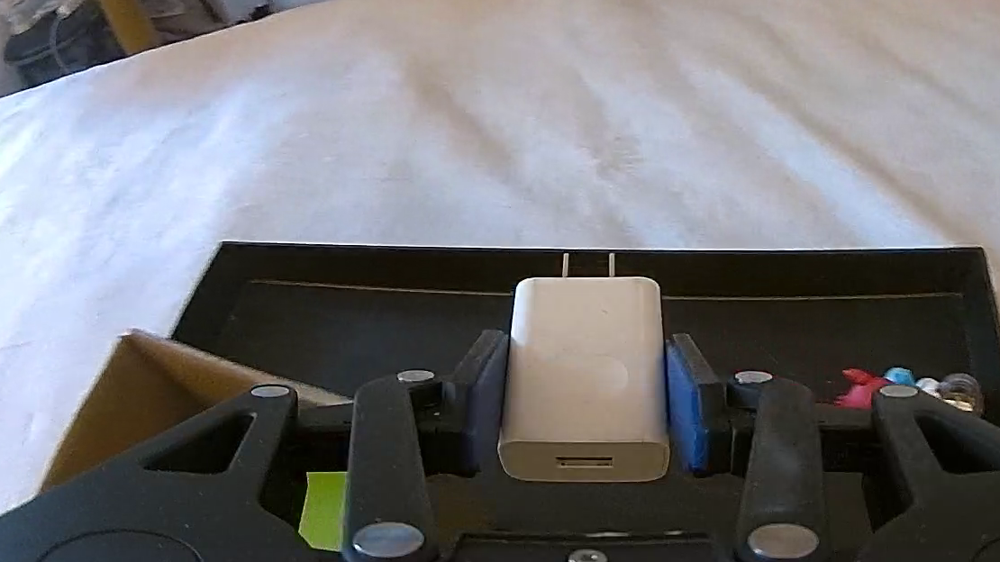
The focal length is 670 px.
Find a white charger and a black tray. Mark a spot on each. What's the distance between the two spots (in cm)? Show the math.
White charger: pixel (586, 406), depth ~ 11.4 cm
Black tray: pixel (331, 316), depth ~ 34.5 cm
Offset in the image plane ~ 14.4 cm
Depth offset = 34.5 - 11.4 = 23.1 cm
Distance = sqrt(offset in the image plane**2 + depth offset**2) = sqrt(14.4**2 + 23.1**2) = 27.2 cm
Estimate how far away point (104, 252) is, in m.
0.443
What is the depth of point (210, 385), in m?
0.228
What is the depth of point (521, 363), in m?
0.120
